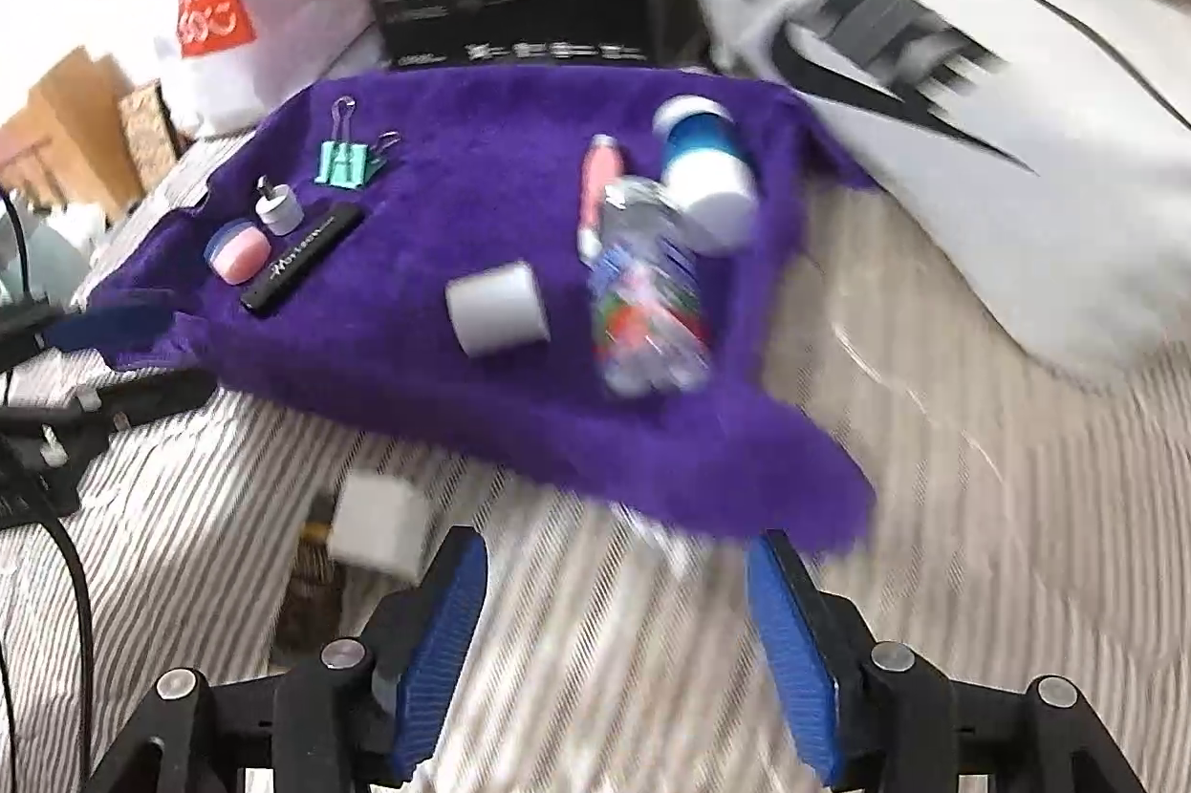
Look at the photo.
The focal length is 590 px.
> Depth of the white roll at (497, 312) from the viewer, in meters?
Roughly 0.206 m
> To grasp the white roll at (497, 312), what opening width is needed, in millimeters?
Roughly 34 mm
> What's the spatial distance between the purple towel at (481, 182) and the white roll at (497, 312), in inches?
Roughly 4.6 in
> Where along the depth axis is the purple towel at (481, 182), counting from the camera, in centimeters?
Roughly 28.6 cm
